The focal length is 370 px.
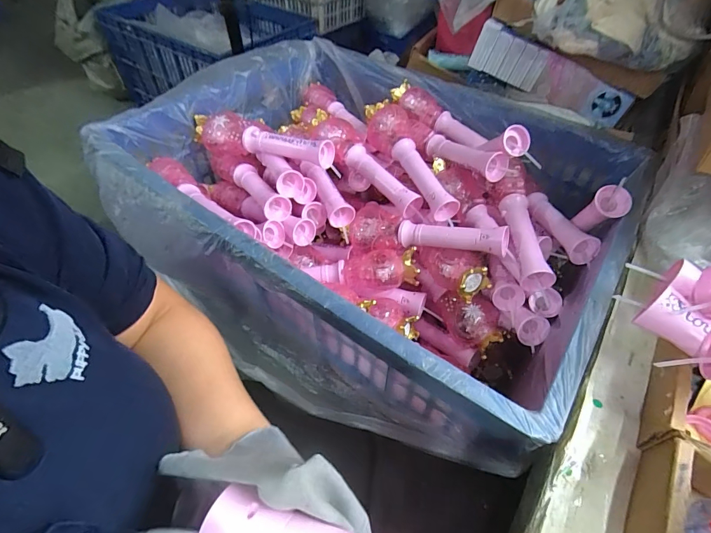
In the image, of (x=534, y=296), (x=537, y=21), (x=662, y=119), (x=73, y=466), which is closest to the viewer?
(x=73, y=466)

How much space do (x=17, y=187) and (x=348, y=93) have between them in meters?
0.862

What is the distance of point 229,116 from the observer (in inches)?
29.95

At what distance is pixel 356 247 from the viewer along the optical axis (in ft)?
2.324

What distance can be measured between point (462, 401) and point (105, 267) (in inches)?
12.91

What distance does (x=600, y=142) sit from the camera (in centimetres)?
66.5

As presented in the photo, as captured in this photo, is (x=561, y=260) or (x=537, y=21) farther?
(x=561, y=260)

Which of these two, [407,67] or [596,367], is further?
[407,67]

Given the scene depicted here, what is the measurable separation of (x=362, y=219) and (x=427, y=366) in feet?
1.241

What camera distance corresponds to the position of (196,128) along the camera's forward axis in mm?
772

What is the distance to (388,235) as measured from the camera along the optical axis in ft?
2.201

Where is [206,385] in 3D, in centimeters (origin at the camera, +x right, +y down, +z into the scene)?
(-12.2, 9.9, 31.2)

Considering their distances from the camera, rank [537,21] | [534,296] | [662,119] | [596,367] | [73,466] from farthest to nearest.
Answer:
1. [662,119]
2. [537,21]
3. [534,296]
4. [596,367]
5. [73,466]

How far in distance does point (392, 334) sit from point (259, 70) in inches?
28.15

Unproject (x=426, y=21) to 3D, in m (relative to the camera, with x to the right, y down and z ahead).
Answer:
(0.305, -1.039, 1.572)

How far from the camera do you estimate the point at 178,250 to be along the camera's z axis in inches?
21.69

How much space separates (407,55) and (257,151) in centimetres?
43.2

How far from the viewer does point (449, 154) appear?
0.704m

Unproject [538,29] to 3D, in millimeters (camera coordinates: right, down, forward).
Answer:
(344, -443, 683)

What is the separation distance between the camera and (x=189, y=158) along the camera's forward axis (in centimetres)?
80.6

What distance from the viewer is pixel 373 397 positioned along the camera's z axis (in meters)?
0.535

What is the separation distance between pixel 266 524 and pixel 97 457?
10.8 centimetres

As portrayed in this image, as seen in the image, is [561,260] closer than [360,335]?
No
